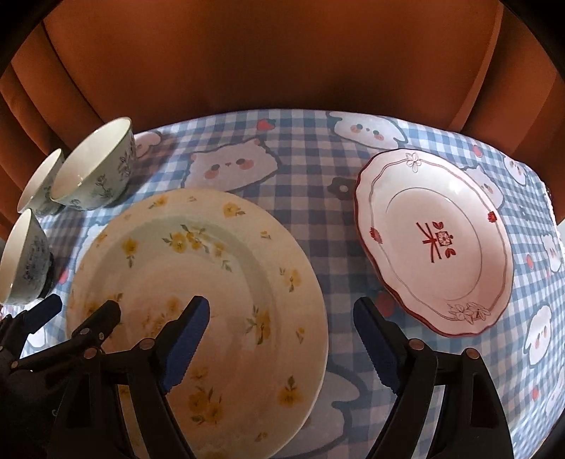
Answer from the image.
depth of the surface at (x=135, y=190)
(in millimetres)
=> 210mm
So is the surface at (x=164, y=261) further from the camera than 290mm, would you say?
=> no
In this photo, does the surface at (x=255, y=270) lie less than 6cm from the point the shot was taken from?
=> no
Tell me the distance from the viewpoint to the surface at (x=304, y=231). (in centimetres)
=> 17.5cm
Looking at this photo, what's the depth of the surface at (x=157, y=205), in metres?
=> 0.151m
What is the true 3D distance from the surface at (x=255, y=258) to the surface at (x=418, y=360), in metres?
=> 0.104m
